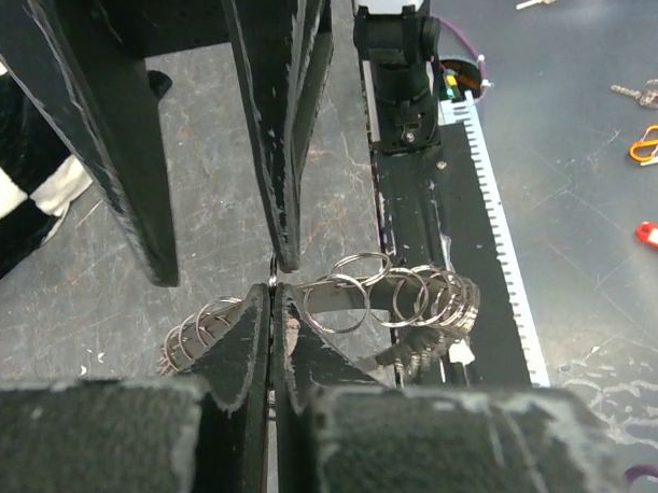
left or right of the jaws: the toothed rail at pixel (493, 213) Right, as far as I can tell.
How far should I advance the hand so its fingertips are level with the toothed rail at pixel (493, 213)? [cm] Still 25.2 cm.
